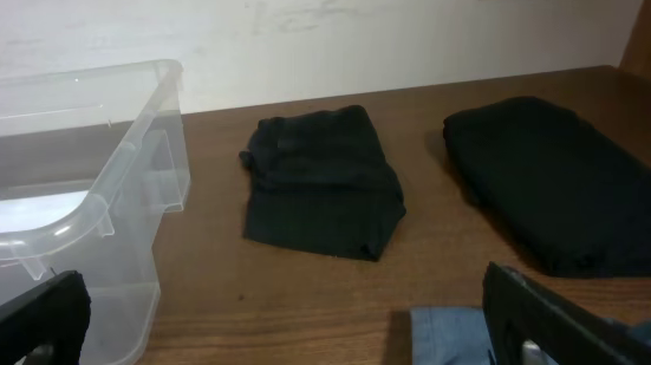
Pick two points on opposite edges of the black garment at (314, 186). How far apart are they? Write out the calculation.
Actual size ≈ 14.3 cm
Endpoints: (251, 190), (398, 181)
Size in the image = √((398 - 251)² + (190 - 181)²) = 147 px
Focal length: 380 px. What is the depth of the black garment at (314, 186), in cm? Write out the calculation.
Distance = focal length × actual size / size in the image = 380 × 14.3 / 147 = 37.0 cm
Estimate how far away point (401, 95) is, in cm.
59.6
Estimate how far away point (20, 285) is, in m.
0.20
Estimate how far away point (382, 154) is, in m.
0.42
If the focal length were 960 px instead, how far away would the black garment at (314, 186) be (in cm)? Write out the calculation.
Distance = focal length × actual size / size in the image = 960 × 14.3 / 147 = 93.4 cm
